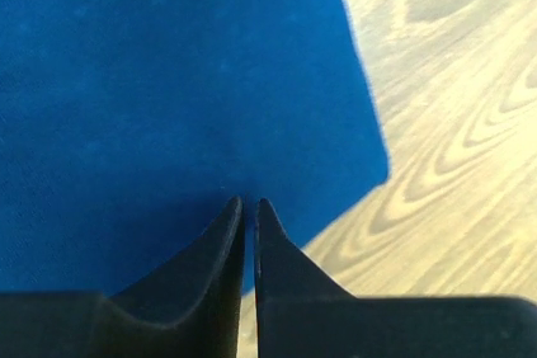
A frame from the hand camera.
To reach the navy cloth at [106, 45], the hand has to go left.
The estimated depth of the navy cloth from the camera is 13 cm.
